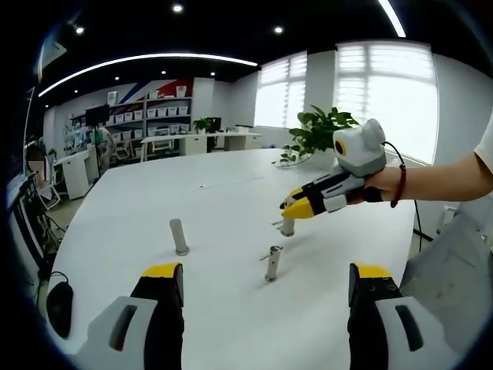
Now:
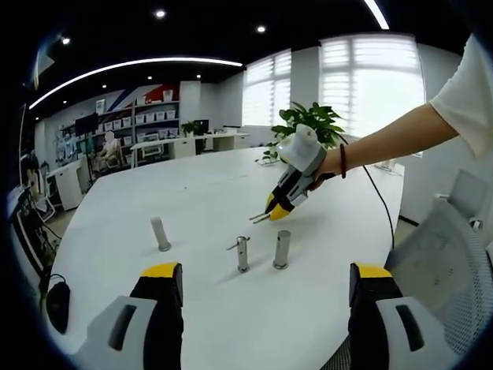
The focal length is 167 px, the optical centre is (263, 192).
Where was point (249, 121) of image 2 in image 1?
[261, 121]
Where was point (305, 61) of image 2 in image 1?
[320, 65]
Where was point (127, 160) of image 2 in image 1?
[136, 153]
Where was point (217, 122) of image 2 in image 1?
[229, 121]
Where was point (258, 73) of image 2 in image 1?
[273, 74]
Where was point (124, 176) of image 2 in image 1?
[134, 170]
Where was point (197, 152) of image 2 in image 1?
[208, 150]
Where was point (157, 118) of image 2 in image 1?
[169, 113]
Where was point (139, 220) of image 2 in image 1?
[152, 219]
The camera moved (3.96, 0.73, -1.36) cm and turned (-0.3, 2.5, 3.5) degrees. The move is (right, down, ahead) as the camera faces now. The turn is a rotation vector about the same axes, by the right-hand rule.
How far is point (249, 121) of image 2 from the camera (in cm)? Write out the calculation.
Same point in image 1: (261, 121)
Lens distortion: too large to triangulate
Estimated depth ≈ 401.1 cm
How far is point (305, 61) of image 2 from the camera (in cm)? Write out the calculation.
Same point in image 1: (320, 65)
Lens distortion: too large to triangulate
Estimated depth ≈ 227.6 cm
